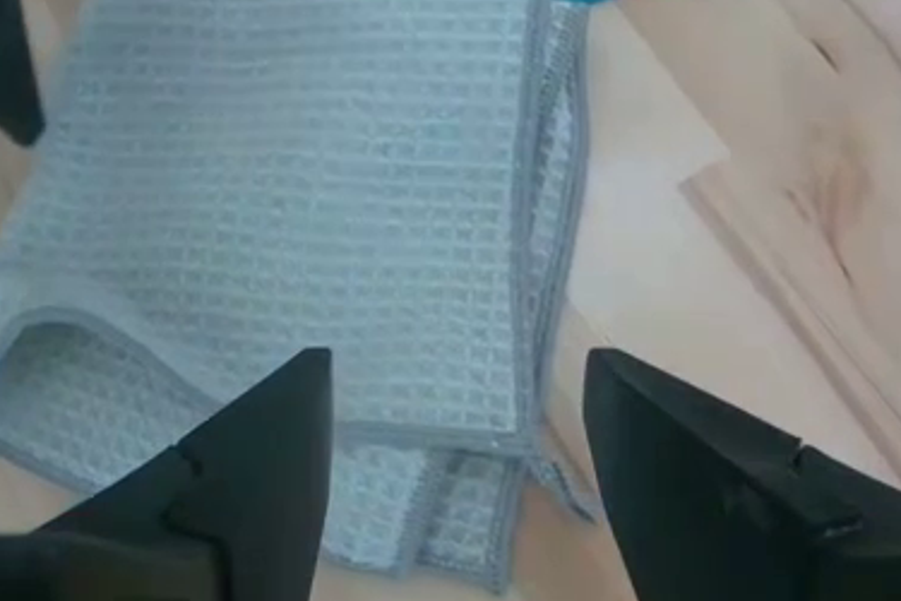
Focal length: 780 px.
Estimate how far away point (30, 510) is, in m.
0.261
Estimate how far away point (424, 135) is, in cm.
25.1
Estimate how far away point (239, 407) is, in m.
0.085
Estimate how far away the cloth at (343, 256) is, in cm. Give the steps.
Real size ≈ 18.4 cm
Endpoints: (23, 194), (559, 298)
Apparent size = √((559 − 23)² + (298 − 194)²) = 546 px
Distance = focal length × real size / apparent size = 780 × 18.4 / 546 = 26.3 cm
